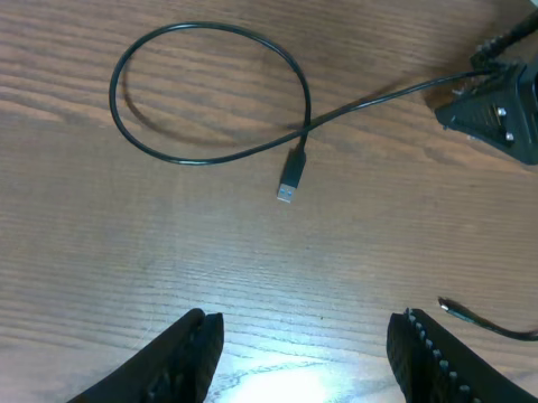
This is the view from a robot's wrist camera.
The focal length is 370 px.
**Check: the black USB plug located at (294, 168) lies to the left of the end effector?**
yes

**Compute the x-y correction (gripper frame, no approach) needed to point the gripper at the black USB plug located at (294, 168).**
left: 0.4 inches, then down: 1.5 inches

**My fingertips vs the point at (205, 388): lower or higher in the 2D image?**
higher

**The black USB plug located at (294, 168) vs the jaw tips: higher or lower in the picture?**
higher

